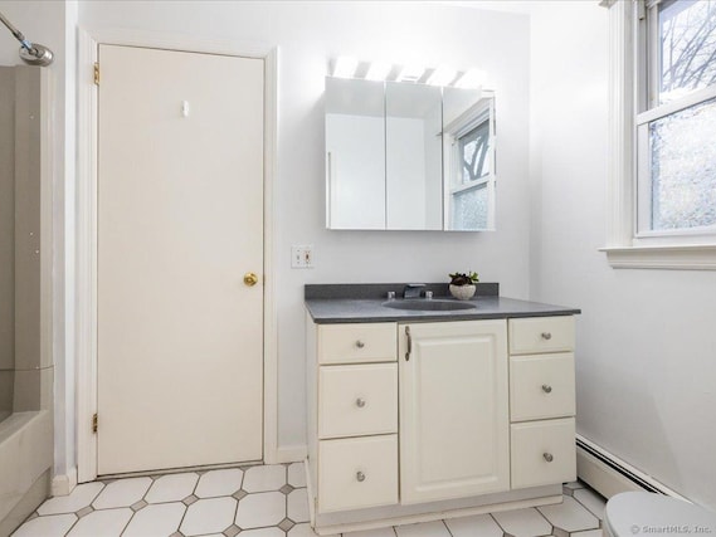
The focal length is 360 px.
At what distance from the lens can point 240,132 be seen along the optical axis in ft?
5.67

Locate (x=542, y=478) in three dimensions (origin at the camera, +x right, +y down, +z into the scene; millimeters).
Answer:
(721, 823, 1446)

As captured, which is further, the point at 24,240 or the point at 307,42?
the point at 307,42

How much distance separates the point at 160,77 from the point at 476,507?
232 centimetres

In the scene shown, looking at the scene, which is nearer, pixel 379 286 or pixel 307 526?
pixel 307 526

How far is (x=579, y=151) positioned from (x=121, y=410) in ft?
8.10

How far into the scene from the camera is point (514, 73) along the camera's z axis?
2.06 metres

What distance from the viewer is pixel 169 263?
1.66 meters

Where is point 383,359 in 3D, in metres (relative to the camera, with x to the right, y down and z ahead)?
(0.09, 0.33, 1.32)

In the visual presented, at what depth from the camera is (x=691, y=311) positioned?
4.20 feet

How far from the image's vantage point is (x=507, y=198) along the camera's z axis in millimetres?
2065

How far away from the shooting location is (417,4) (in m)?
1.93

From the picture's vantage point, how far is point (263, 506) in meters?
1.45

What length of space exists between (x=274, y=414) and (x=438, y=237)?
1243mm

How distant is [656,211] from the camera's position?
147 centimetres

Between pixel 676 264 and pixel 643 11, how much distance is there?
105cm

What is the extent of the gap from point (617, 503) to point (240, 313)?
59.7 inches

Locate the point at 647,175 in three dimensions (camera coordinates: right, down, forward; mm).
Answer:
(1146, -370, 1489)

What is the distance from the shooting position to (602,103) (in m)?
1.63

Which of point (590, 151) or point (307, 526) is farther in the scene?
point (590, 151)

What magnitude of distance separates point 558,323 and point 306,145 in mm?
1389
